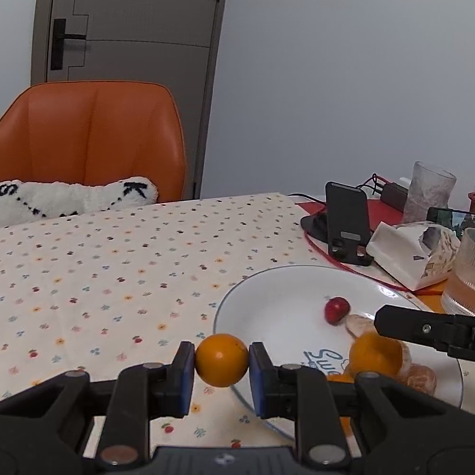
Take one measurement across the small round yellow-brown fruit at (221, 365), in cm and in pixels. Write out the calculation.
Actual size ~ 2.2 cm
Edges: (221, 334), (221, 387)
Apparent size = 387 - 334 = 53 px
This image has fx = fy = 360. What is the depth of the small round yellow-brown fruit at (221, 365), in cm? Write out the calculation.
Distance = focal length * actual size / apparent size = 360 * 2.2 / 53 = 14.9 cm
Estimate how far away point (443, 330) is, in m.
0.14
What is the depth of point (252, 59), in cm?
131.3
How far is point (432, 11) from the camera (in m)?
0.62
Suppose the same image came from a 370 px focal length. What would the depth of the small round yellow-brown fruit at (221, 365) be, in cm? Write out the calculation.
Distance = focal length * actual size / apparent size = 370 * 2.2 / 53 = 15.4 cm
